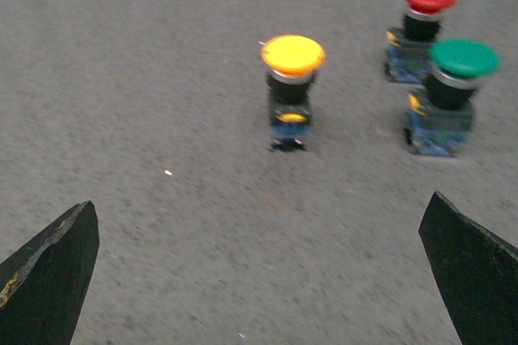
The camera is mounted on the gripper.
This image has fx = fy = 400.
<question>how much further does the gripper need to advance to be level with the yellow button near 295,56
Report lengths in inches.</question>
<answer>6 in</answer>
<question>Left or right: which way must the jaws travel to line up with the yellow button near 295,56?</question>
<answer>right</answer>
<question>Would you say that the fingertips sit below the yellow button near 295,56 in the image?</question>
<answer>yes</answer>
